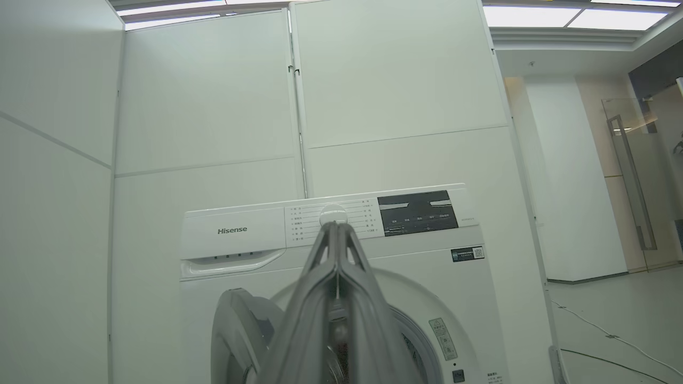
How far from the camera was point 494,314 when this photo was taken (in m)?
0.447

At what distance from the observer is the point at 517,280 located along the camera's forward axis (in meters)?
0.965

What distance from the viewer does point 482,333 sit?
17.22 inches

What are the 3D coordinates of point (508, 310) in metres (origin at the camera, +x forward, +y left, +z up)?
(0.973, -0.637, -0.476)

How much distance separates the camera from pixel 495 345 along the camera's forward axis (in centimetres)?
43.5

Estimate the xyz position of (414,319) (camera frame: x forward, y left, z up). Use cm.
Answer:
(45.0, -12.8, -23.2)

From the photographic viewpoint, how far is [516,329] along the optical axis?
96.9 cm

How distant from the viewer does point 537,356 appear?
960mm

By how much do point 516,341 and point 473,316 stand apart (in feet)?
2.551

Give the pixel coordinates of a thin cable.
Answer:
(603, 330)

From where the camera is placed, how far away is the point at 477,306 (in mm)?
446

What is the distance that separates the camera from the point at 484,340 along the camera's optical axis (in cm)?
43.5
